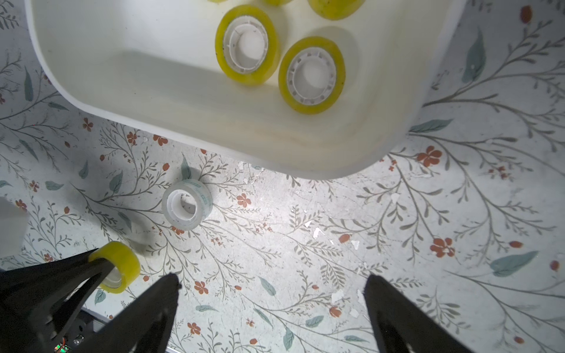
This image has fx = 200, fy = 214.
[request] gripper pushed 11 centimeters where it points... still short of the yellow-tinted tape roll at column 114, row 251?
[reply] no
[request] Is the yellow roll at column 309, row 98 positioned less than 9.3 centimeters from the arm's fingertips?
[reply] no
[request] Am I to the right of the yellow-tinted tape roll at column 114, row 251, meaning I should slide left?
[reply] yes
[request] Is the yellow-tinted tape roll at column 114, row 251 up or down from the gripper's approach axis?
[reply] down
